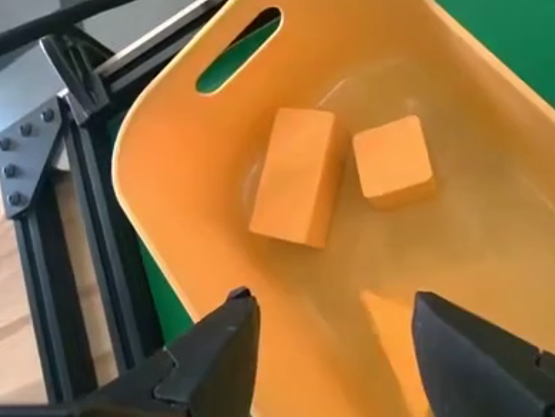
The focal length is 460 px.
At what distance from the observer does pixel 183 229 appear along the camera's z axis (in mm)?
203

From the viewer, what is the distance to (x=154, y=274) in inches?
10.59

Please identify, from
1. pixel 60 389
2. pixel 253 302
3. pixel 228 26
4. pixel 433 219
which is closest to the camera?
pixel 253 302

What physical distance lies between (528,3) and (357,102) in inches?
3.55

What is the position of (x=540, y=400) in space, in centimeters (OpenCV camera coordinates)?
(3.4, 2.5, 5.8)

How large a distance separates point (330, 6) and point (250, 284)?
0.124 m

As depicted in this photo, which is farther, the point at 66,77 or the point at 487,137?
the point at 66,77

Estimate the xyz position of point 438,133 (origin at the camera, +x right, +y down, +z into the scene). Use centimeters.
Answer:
(7.7, -3.6, 21.9)

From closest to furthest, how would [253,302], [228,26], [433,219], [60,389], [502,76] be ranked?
[253,302]
[502,76]
[228,26]
[433,219]
[60,389]

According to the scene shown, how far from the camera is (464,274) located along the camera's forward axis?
0.669 feet

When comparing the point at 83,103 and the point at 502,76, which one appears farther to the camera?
the point at 83,103

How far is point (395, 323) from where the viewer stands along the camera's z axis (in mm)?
212

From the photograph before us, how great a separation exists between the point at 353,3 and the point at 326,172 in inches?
2.78

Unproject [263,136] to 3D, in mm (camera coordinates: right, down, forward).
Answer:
(-7, -36, 234)

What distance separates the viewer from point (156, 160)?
20.5cm

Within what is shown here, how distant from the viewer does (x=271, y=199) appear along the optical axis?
21.3 centimetres

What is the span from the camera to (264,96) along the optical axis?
0.222 m

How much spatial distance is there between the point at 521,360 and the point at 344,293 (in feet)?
0.501

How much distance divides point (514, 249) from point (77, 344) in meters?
0.243

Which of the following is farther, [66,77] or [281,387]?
[66,77]

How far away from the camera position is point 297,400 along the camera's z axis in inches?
6.71

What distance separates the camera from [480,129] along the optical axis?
21.0cm

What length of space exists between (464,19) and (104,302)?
0.242m
